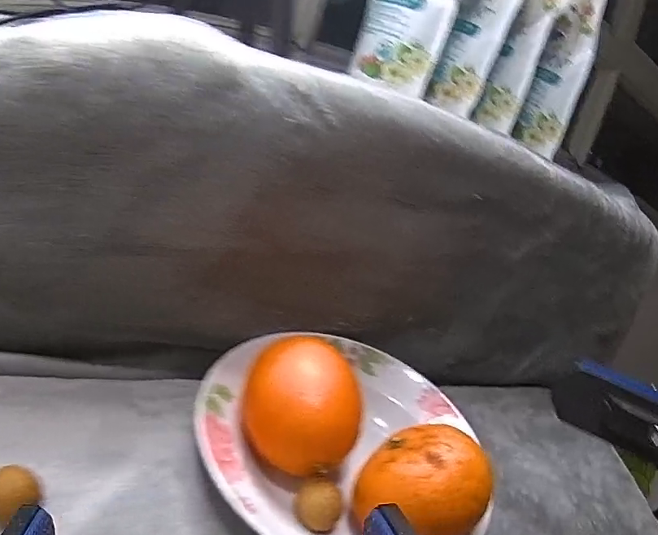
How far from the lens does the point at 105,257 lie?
240 millimetres

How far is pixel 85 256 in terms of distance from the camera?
23.6 cm

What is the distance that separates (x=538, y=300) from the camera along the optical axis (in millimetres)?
398

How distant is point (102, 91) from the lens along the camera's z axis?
0.676 ft

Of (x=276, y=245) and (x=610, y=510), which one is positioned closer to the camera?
(x=276, y=245)

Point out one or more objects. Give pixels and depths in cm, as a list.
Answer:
- small brown longan (317, 503): 22.8 cm
- floral plate (220, 408): 25.5 cm
- grey sofa backrest (96, 180): 22.0 cm

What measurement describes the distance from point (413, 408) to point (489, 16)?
392 mm

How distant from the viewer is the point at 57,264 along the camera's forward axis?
231 millimetres

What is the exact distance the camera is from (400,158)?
0.936ft

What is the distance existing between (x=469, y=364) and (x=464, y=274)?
9.3 cm

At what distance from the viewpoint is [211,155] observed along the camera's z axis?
0.778 feet

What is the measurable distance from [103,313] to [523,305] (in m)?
0.317

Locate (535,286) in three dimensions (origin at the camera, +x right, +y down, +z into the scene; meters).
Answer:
(0.171, 0.007, 0.388)

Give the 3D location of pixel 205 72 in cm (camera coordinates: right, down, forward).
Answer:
(-5.4, -9.7, 22.6)

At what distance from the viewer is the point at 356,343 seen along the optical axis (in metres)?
0.344

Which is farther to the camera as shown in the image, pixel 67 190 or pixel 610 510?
pixel 610 510

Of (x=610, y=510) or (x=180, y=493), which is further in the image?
(x=610, y=510)

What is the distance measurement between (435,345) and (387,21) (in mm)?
308
